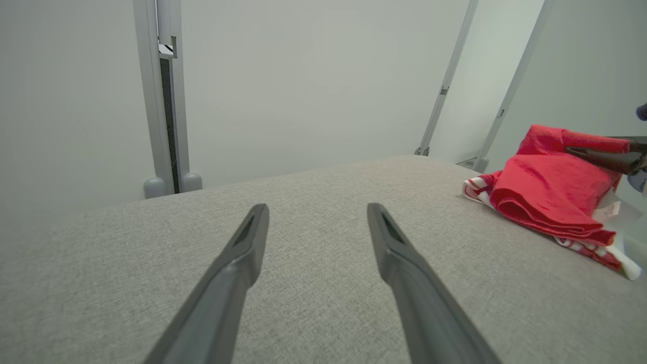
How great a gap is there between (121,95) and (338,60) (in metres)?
0.49

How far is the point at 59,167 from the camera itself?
39.8 centimetres

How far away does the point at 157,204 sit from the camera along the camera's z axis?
0.23m

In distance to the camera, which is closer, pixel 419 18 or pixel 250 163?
pixel 250 163

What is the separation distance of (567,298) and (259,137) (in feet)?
1.95

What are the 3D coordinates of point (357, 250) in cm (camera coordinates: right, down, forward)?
(2.7, 4.4, 19.2)

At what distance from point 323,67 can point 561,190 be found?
553 millimetres

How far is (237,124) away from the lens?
0.56m

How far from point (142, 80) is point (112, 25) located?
0.08 metres

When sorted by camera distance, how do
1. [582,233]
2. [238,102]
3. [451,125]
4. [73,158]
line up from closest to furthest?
1. [582,233]
2. [73,158]
3. [238,102]
4. [451,125]

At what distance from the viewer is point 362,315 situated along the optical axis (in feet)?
0.46

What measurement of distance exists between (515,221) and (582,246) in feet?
0.21

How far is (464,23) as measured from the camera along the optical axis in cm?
92.6

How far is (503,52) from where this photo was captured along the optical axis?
1234 mm

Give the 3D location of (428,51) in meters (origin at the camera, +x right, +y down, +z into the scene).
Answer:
(0.376, -0.504, 0.871)

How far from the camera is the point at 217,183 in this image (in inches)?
23.55

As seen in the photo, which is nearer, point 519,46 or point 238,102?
point 238,102

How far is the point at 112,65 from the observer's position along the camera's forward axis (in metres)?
0.39

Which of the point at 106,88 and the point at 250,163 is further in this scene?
the point at 250,163

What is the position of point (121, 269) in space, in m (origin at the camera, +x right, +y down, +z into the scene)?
(-0.123, 0.047, 0.148)

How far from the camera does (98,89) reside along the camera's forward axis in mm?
387

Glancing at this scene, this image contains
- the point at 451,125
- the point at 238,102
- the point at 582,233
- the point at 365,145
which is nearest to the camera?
the point at 582,233

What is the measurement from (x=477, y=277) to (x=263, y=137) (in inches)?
21.61
